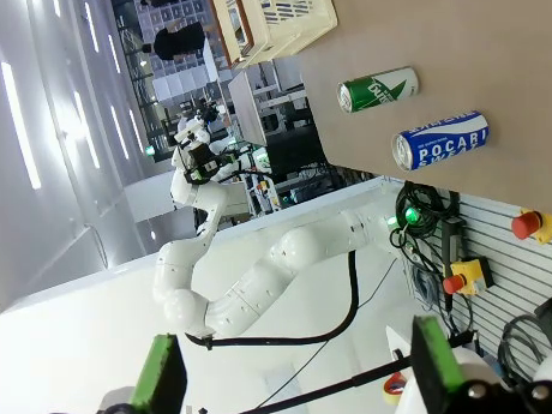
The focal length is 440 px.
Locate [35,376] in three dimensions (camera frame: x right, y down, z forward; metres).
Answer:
(-1.028, 0.721, 1.576)

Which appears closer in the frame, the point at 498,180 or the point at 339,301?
the point at 498,180

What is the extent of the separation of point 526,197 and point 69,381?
1751mm

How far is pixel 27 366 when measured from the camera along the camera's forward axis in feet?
5.17

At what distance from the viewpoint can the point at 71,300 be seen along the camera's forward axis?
5.156 ft

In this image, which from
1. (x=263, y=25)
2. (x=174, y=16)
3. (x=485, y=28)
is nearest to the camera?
(x=485, y=28)

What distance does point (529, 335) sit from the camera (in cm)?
75.2

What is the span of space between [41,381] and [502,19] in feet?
6.43

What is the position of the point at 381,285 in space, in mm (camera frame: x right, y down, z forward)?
(399, 299, 1617)

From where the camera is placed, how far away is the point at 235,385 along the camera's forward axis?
1584mm

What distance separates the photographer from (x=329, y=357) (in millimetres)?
1612

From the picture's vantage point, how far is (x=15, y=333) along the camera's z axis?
157.5 centimetres

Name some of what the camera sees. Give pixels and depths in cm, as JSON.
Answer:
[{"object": "green can", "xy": [376, 89], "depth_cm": 66.3}]

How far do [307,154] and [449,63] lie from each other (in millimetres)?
2276

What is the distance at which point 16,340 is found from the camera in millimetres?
1576

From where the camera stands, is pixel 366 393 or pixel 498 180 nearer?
pixel 498 180

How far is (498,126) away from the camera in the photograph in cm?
55.5

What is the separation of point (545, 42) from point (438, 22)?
0.21m
